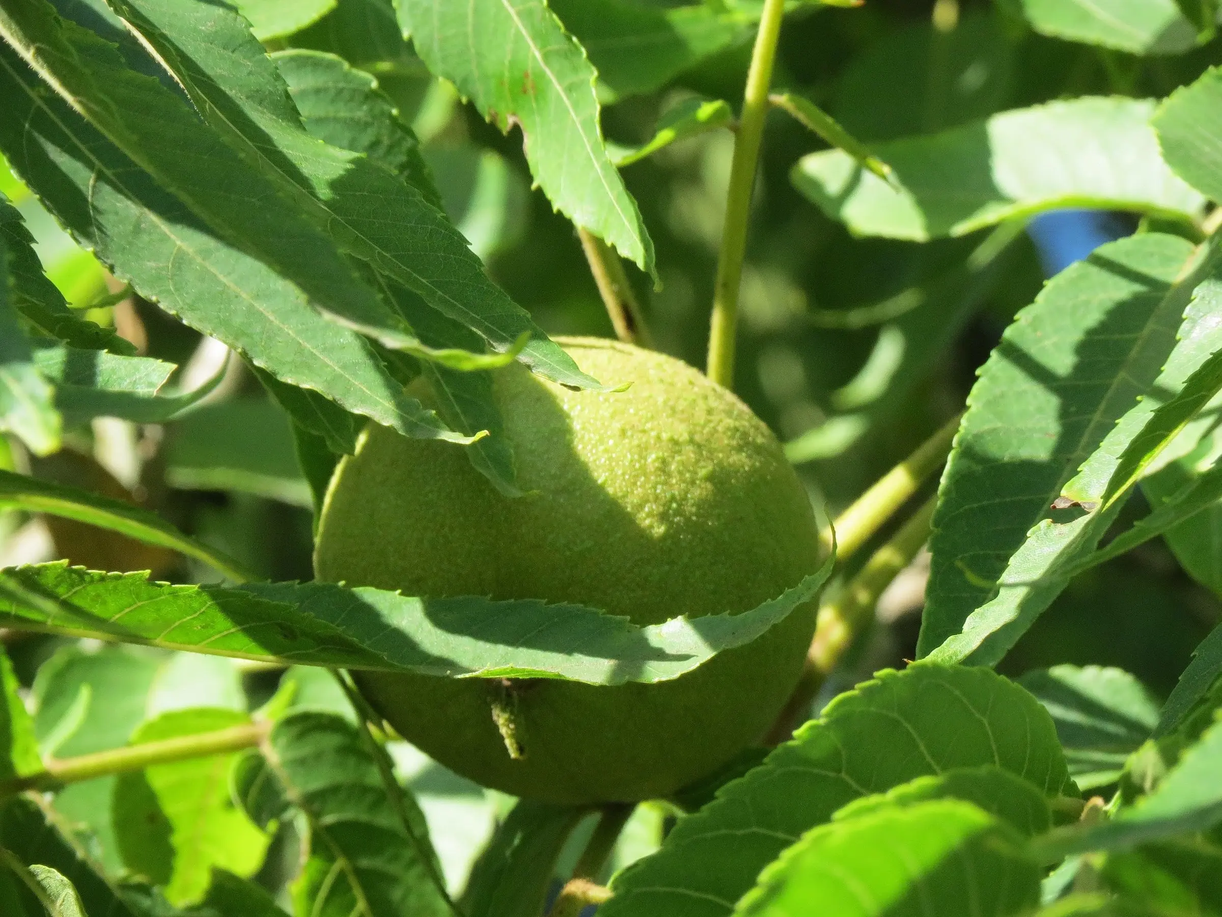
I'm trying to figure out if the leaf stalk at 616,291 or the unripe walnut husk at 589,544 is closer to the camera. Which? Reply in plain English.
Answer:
For the leaf stalk at 616,291 versus the unripe walnut husk at 589,544, closer to the camera is the unripe walnut husk.
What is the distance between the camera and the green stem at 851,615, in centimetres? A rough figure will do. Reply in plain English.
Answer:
The estimated depth of the green stem at 851,615 from the camera is 25 cm.
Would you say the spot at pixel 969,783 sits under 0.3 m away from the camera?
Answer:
yes
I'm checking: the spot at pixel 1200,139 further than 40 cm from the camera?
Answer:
no
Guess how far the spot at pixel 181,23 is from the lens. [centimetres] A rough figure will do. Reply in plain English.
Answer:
Looking through the camera, the spot at pixel 181,23 is about 21 cm away.
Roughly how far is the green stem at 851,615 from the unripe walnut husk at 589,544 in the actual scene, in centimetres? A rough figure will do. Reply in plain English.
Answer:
Straight-line distance, the green stem at 851,615 to the unripe walnut husk at 589,544: 6 cm.
